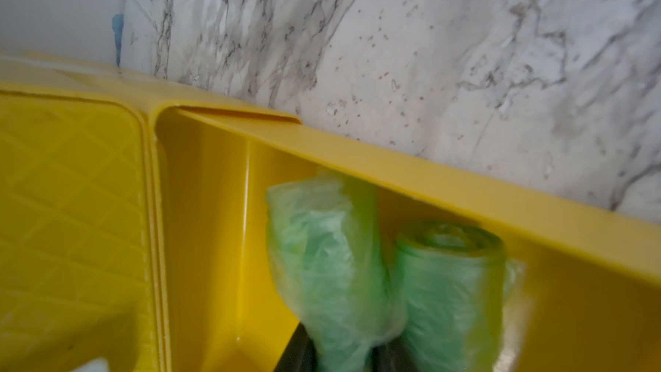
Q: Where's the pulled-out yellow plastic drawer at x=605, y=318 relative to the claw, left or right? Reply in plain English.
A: Relative to the gripper, the pulled-out yellow plastic drawer at x=605, y=318 is on the right.
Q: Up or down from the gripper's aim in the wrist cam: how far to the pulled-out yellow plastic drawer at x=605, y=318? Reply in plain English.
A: In tool coordinates, the vertical delta from the gripper's pointing axis to the pulled-out yellow plastic drawer at x=605, y=318 is 0.014 meters up.
